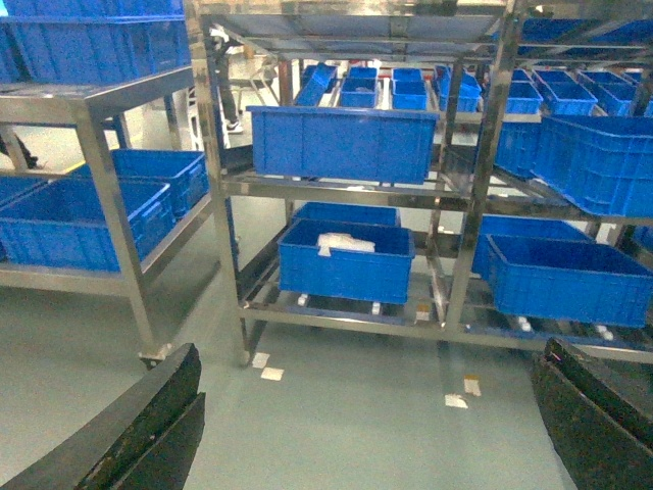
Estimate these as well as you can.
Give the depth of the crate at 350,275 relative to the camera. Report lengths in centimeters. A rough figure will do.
Roughly 129 centimeters.
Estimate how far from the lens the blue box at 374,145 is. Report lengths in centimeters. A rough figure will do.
Roughly 103 centimeters.
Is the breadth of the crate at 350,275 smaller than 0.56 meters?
Yes.
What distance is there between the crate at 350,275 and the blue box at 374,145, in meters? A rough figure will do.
Roughly 0.43 meters.
